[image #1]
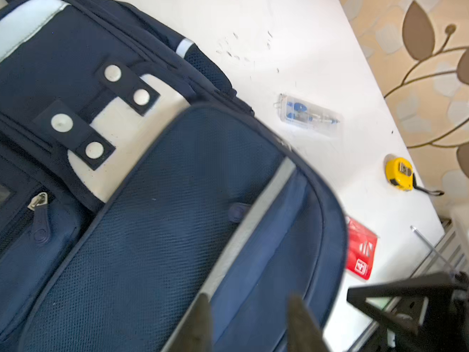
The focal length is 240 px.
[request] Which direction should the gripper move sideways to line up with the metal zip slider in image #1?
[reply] left
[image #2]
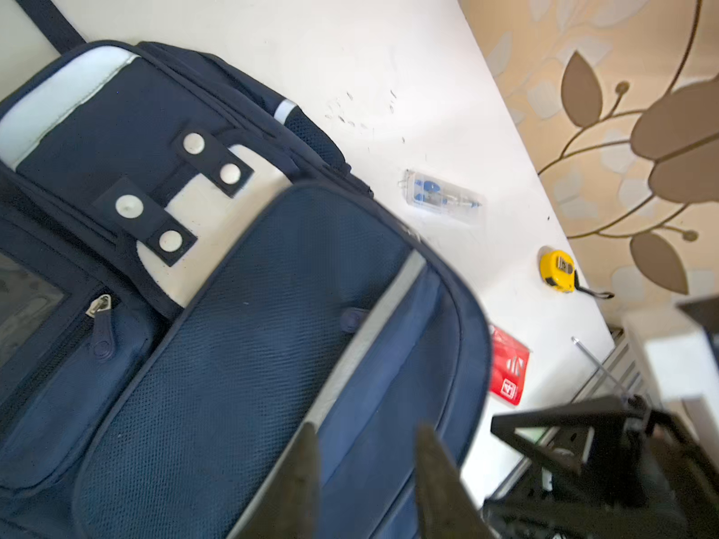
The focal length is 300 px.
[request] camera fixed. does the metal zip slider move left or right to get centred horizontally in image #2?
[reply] right
